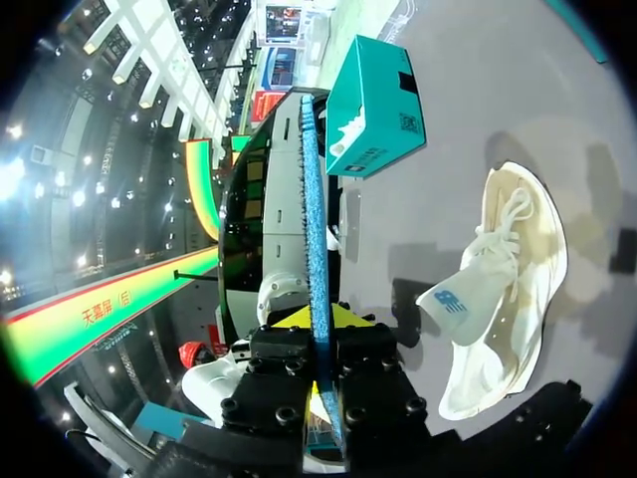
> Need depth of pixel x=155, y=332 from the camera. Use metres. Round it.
4.32 m
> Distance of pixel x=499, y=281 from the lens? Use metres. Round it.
0.13 m
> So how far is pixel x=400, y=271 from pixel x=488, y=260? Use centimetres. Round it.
34 cm
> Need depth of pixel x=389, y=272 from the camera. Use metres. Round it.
0.53 m
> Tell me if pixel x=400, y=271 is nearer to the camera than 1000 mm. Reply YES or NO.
YES
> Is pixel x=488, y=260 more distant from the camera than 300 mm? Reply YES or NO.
NO
